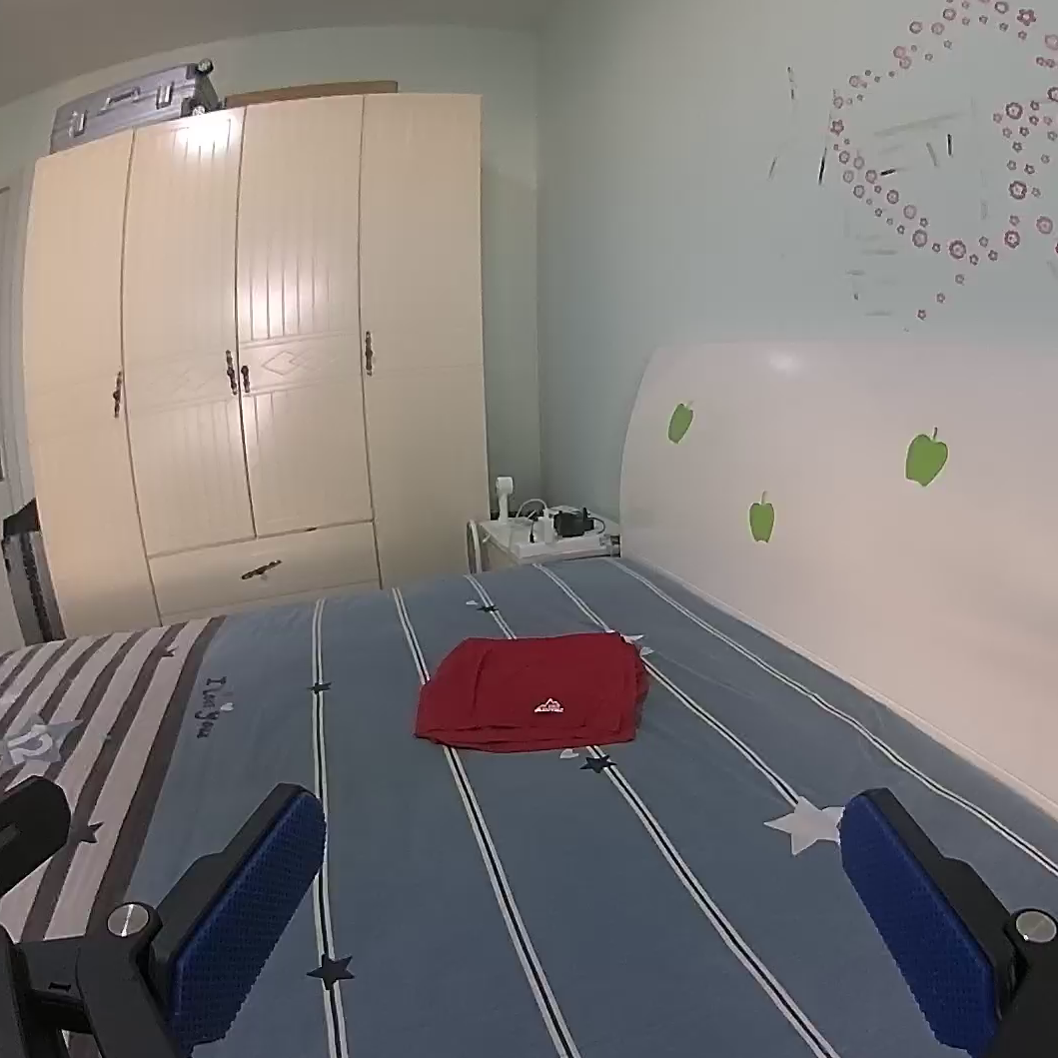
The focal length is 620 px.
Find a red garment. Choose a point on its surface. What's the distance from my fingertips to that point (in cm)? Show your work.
Where the fingertips would meet: pixel (586, 775), depth ≈ 12.9 cm
Red garment: pixel (569, 691), depth ≈ 91.3 cm
Ahead = object depth - fingertip depth = 91.3 - 12.9 = 78.4 cm
Right of the fingertips ≈ -1.7 cm
Down from the fingertips ≈ 9.2 cm
Total distance = √(ahead² + right² + down²) = √(78.4² + (-1.7)² + 9.2²) = 79.0 cm
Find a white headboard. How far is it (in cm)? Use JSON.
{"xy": [947, 596], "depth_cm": 75.7}
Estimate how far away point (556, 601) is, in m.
1.27
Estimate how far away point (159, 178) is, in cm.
121.7
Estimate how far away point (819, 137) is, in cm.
88.7
